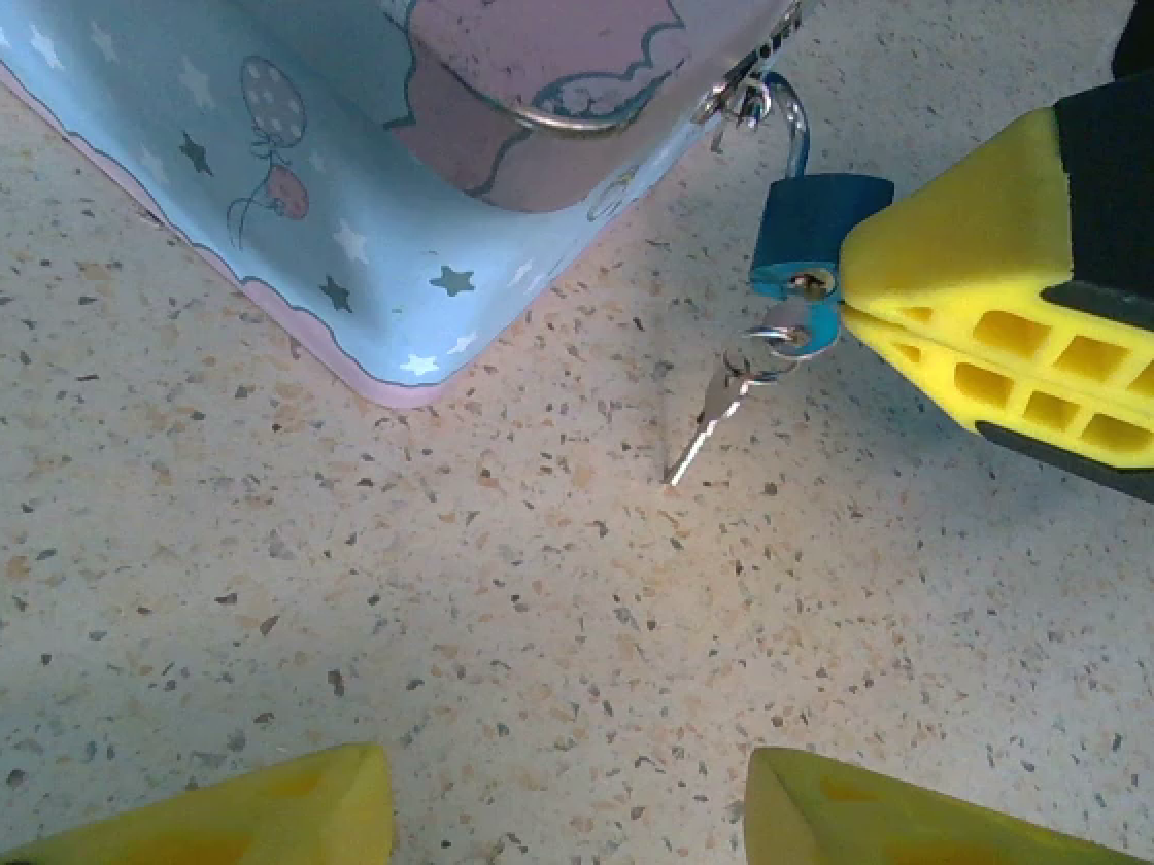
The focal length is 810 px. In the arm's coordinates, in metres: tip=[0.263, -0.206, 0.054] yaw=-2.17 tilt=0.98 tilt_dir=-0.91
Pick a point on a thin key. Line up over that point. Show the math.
Thin key: pixel (705, 433)
Going straight down, the gripper lands at: (454, 810)
Error right in the picture ≈ 0.047 m
Error up in the picture ≈ 0.075 m
Picture right, in the arm's axes = (cos(yaw), sin(yaw)) = (cos(-2.17), sin(-2.17)) = (-0.564, -0.826)
Picture up, in the arm's axes = (-sin(yaw), cos(yaw)) = (0.826, -0.564)
Move = error right × picture right + error up × picture up = 0.047 × (-0.564, -0.826) + 0.075 × (0.826, -0.564) = (0.035, -0.081) m
Target = tip + move = (0.263, -0.206) + (0.035, -0.081) = (0.298, -0.287) m
Length of the move = √(0.035² + (-0.081)²) = 0.088 m
Lined up before the move (within 0.02 m)? 0.088 ≥ 0.02, so no
